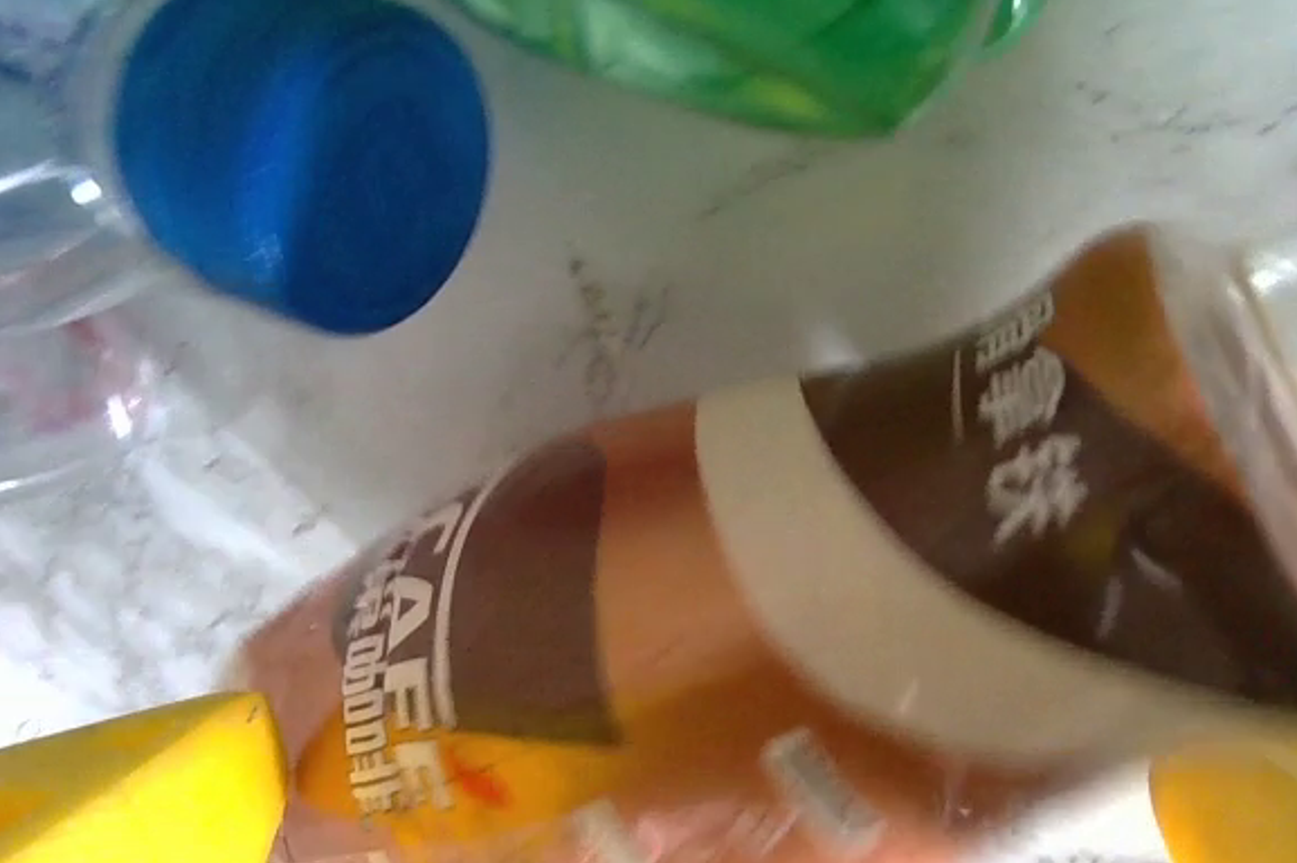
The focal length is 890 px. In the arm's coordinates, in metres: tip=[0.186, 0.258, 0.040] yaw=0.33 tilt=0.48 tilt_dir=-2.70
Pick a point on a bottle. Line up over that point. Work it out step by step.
Bottle: at (738, 659)
Spot straight below the gripper: (719, 744)
Gap right in the picture ≈ 0.009 m
Gap up in the picture ≈ 0.026 m
Picture right, in the arm's axes = (cos(yaw), sin(yaw)) = (cos(0.33), sin(0.33)) = (0.946, 0.324)
Picture up, in the arm's axes = (-sin(yaw), cos(yaw)) = (-0.324, 0.946)
Move = gap right × picture right + gap up × picture up = 0.009 × (0.946, 0.324) + 0.026 × (-0.324, 0.946) = (0.000, 0.028) m
Goal = tip + move = (0.186, 0.258) + (0.000, 0.028) = (0.186, 0.286) m
Distance to move = √(0.000² + 0.028²) = 0.028 m
Lined up before moving (within 0.02 m)? 0.028 ≥ 0.02, so no
